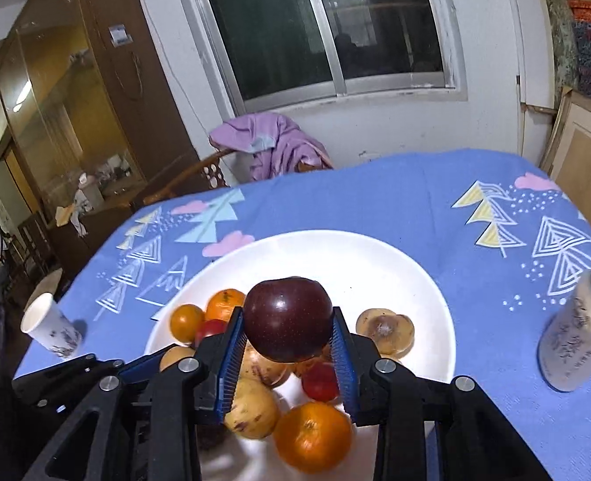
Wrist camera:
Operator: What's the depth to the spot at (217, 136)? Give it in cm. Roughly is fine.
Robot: Maybe 102 cm.
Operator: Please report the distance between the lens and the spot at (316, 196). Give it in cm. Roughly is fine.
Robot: 40 cm or so.
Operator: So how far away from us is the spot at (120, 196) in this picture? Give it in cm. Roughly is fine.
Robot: Estimated at 102 cm.
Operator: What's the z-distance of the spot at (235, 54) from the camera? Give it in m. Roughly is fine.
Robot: About 1.14 m.
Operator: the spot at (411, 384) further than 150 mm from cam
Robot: no
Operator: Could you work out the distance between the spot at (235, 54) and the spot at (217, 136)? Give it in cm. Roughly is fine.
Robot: It comes to 55 cm.
